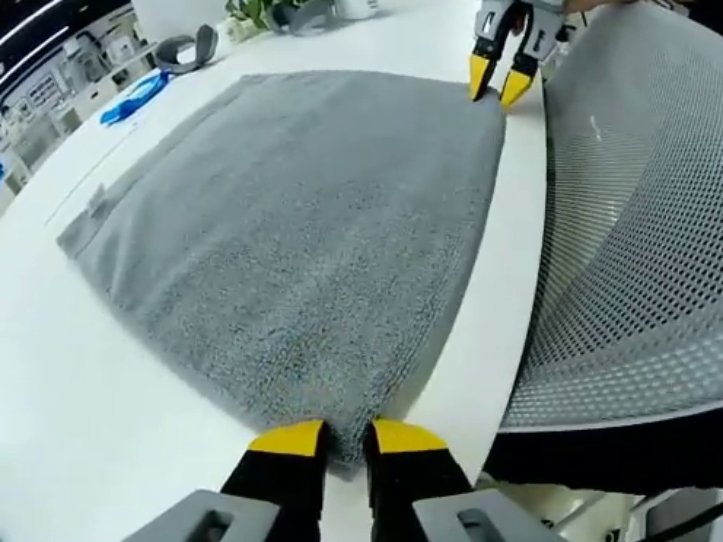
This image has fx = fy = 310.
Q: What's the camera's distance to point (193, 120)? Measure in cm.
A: Roughly 31.9cm.
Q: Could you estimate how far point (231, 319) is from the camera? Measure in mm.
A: Roughly 154mm.
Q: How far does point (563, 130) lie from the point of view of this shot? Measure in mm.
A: Roughly 235mm.
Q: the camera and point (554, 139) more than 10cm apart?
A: Yes.
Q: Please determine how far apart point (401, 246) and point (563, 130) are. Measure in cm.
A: Roughly 22.9cm.
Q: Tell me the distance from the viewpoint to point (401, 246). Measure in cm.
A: Roughly 16.9cm.
